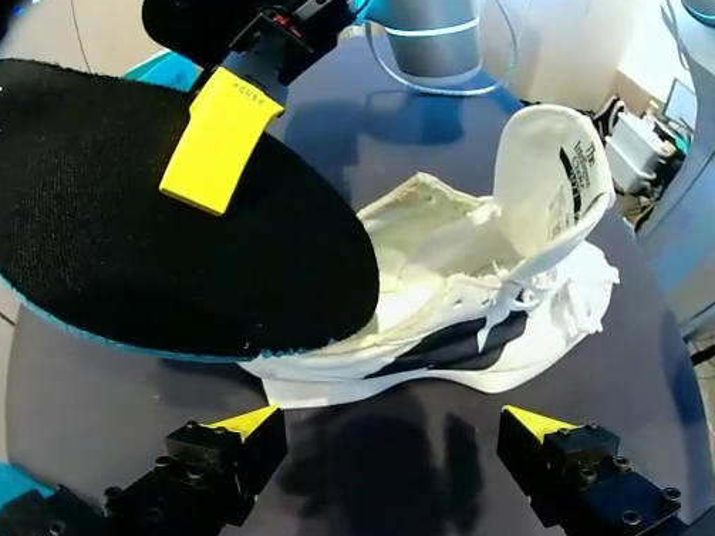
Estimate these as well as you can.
what depth is the spot at pixel [425, 111] at
Round it. Tell me briefly.
=> About 41 cm from the camera.
what depth is the shoe near [482, 306] at
Round it. Tell me briefly.
=> About 12 cm from the camera.
what depth is the spot at pixel [151, 373] at
Round it. Tell me briefly.
=> About 21 cm from the camera.
